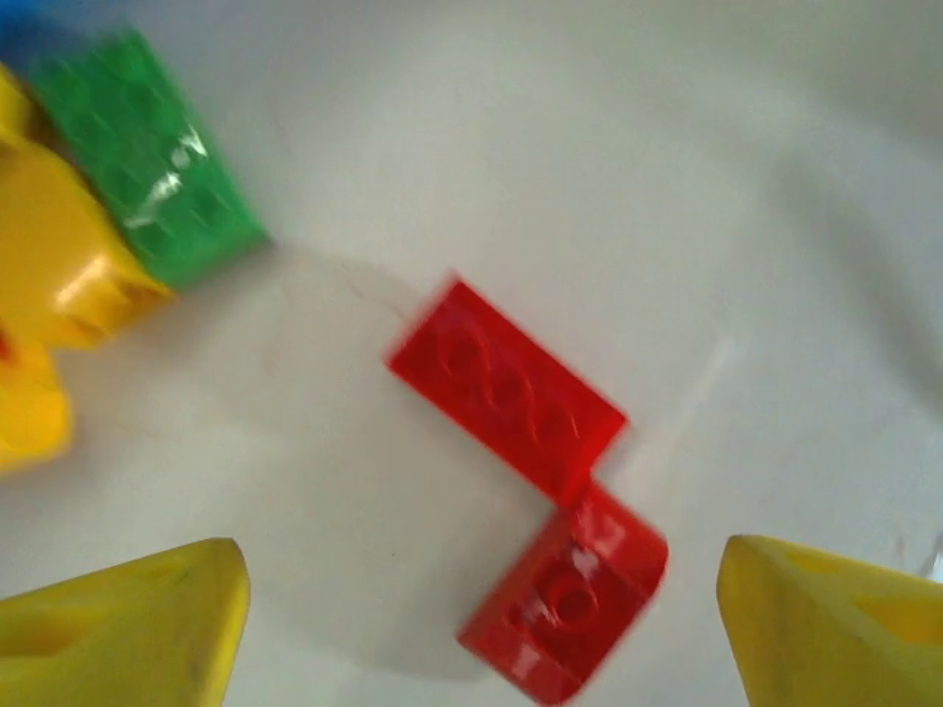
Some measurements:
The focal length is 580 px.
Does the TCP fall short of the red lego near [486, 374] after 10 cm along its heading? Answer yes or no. no
